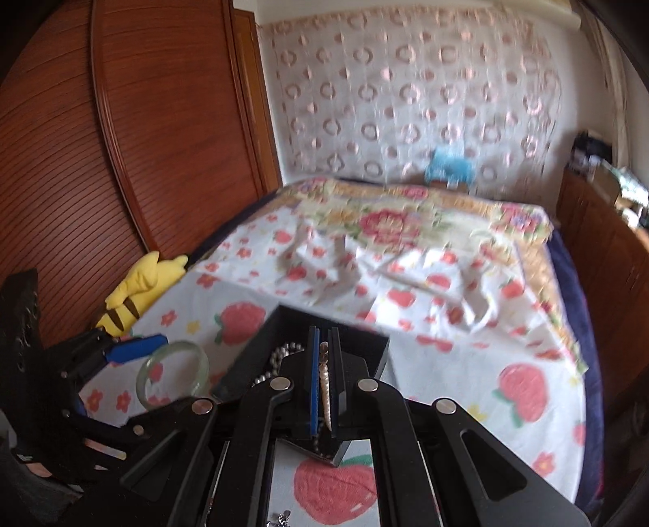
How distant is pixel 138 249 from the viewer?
766 mm

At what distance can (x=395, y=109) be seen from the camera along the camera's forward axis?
1522 millimetres

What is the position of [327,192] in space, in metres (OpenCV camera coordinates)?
(0.025, -0.428, 1.284)

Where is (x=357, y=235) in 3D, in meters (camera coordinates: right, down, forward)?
(0.137, -0.149, 0.977)

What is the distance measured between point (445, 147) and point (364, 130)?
0.65m

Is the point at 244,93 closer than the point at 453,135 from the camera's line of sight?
Yes

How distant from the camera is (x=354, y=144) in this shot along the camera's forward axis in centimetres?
184.1

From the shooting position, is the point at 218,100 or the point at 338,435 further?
the point at 218,100

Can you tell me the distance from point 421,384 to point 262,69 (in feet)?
8.05

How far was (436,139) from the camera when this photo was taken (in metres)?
1.55

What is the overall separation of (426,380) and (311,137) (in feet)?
7.05

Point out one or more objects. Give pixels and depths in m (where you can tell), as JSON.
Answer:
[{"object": "wooden wardrobe", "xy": [122, 162], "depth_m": 0.584}, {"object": "beige bead necklace", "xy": [325, 389]}]

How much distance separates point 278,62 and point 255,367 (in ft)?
7.59

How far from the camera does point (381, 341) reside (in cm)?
22.7

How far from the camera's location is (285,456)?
0.638ft

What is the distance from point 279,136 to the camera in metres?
2.03

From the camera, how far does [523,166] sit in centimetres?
128.0

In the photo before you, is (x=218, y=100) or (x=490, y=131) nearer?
(x=218, y=100)
